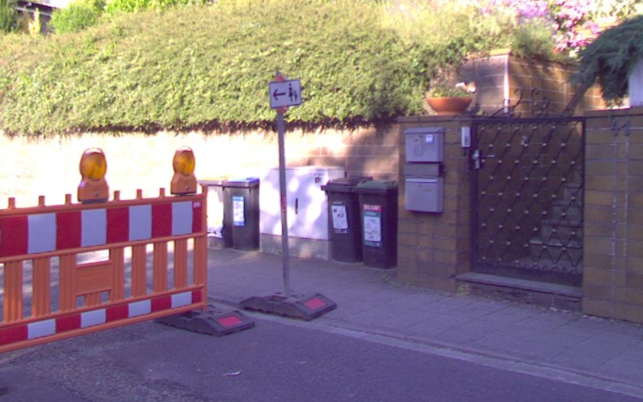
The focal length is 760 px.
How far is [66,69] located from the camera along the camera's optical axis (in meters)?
12.7

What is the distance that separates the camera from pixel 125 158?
11900 millimetres

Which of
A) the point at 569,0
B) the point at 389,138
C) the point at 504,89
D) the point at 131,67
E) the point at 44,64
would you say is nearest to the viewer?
the point at 504,89

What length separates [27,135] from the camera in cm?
1363

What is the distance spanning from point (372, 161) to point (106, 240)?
4.34 meters

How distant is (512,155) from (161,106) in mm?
5202

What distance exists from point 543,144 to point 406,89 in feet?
5.17

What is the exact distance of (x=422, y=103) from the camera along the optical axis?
839 centimetres

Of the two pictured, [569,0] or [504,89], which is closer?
[504,89]

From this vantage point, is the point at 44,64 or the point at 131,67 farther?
the point at 44,64

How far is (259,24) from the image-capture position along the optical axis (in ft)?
33.4

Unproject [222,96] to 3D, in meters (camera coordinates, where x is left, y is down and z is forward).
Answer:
(1.32, -1.35, 9.95)

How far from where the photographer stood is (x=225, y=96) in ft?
32.3

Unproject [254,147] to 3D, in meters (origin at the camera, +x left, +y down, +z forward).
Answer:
(0.89, -0.70, 10.12)

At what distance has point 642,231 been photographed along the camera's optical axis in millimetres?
6022

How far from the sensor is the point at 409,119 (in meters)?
8.54

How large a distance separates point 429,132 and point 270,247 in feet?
10.2

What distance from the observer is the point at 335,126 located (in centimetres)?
924

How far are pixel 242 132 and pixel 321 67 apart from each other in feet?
6.32

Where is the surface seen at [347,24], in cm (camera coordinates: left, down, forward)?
(-30, -199, 875)

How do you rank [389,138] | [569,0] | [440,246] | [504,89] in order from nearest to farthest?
[440,246] → [504,89] → [389,138] → [569,0]

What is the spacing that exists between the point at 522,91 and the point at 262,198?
11.1 feet

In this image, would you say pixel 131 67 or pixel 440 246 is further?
pixel 131 67
